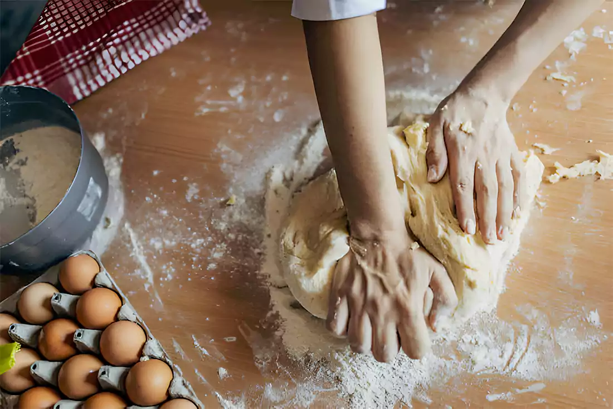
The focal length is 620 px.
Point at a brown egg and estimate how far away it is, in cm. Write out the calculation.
Location: (148, 383)
Edge pixels: (132, 401), (165, 363)
Span in pixels = sqrt((165 - 132)^2 + (401 - 363)^2) = 50 px
Physical span: about 4.6 cm
Depth = focal length * physical span / span in pixels = 620 * 4.6 / 50 = 57.0 cm
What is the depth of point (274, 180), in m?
0.68
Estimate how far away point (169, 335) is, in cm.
63.2
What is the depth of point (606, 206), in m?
0.62
